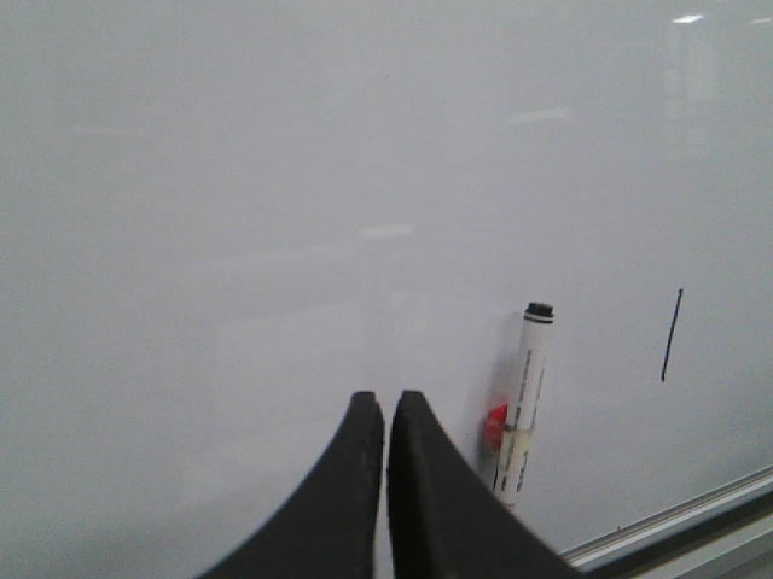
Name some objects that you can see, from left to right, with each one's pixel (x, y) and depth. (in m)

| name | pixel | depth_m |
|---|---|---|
| whiteboard | [225, 224] | 0.259 |
| white marker | [530, 360] | 0.314 |

